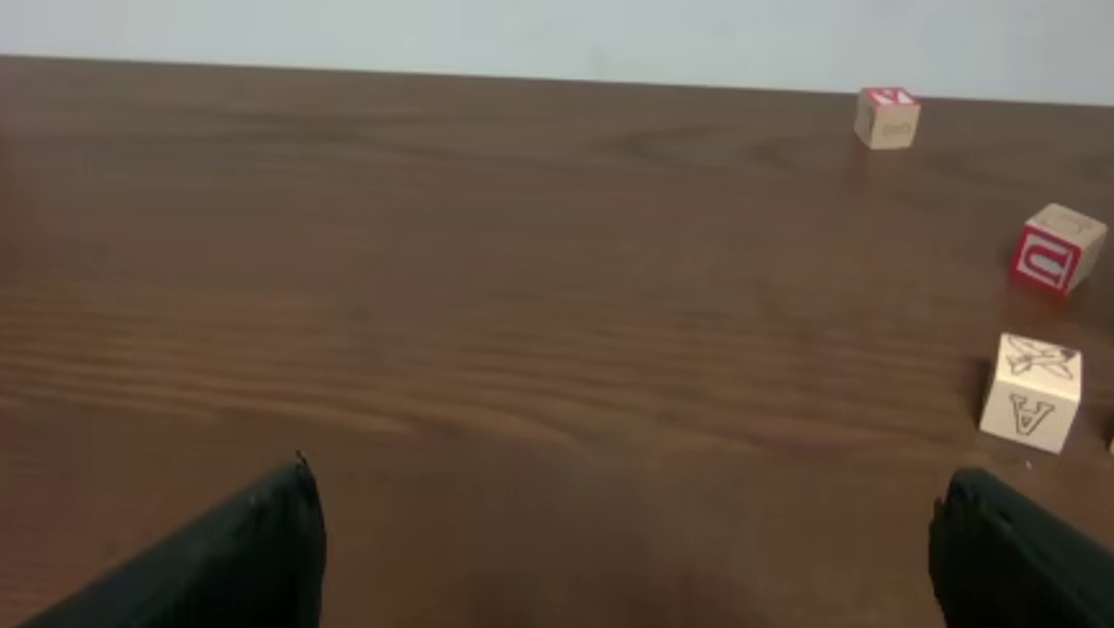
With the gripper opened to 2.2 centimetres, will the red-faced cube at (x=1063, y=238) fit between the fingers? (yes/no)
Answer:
No
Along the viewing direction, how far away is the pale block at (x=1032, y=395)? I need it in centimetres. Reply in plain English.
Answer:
In camera coordinates, the pale block at (x=1032, y=395) has a depth of 30.9 centimetres.
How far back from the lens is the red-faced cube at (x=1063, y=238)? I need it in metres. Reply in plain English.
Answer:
Looking through the camera, the red-faced cube at (x=1063, y=238) is about 0.390 metres away.
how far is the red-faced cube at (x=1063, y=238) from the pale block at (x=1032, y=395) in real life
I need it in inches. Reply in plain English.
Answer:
Straight-line distance, the pale block at (x=1032, y=395) to the red-faced cube at (x=1063, y=238): 4.4 inches.
